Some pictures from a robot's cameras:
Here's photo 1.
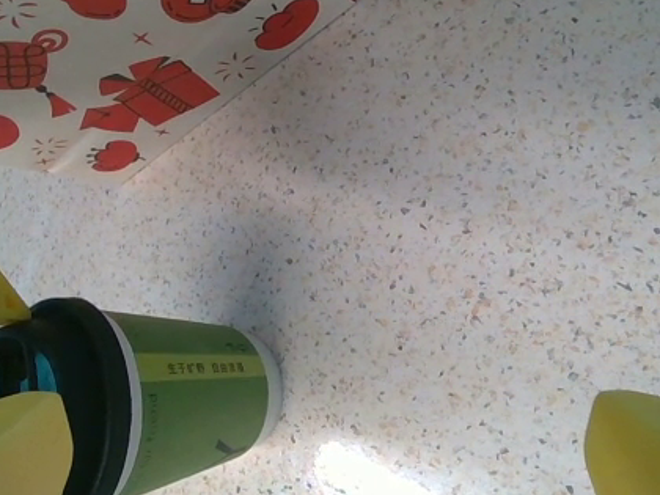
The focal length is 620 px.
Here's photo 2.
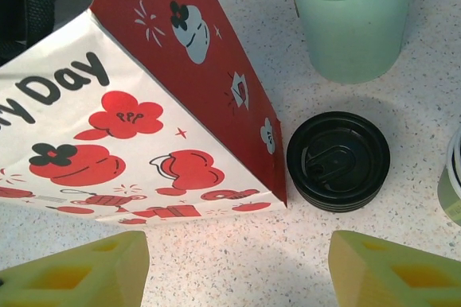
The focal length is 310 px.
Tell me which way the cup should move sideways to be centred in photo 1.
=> right
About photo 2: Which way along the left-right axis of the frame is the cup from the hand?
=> right
